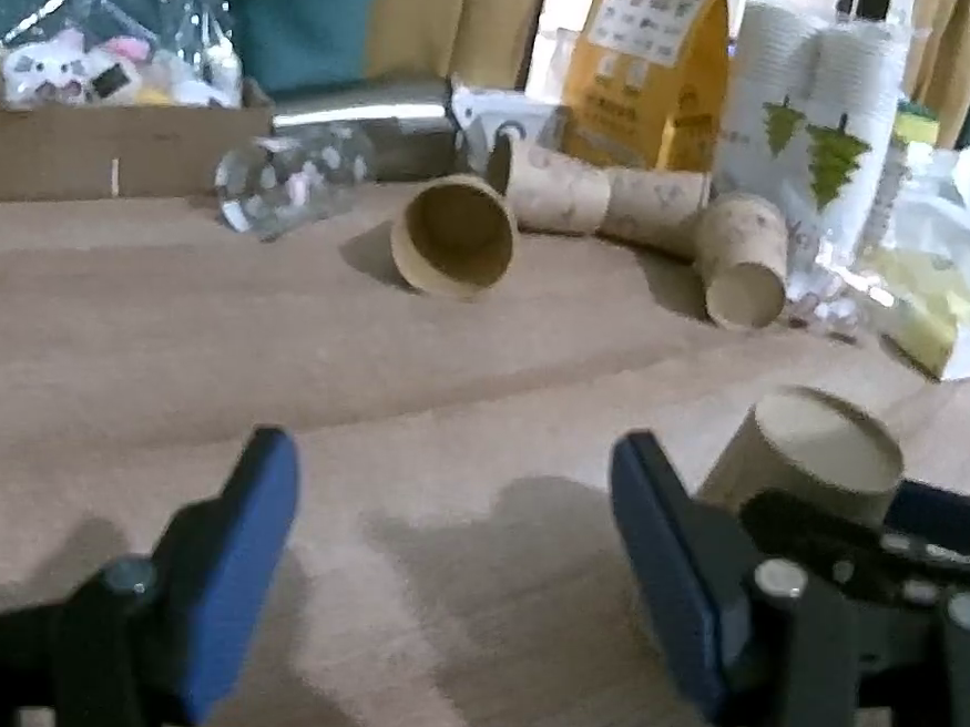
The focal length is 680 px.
open gripper how much for the brown paper cup @ <456, 227>? Answer: 73 mm
How much distance lies between the tan paper cup @ <739, 237> and the brown paper cup @ <456, 227>, point to point? Answer: 184 mm
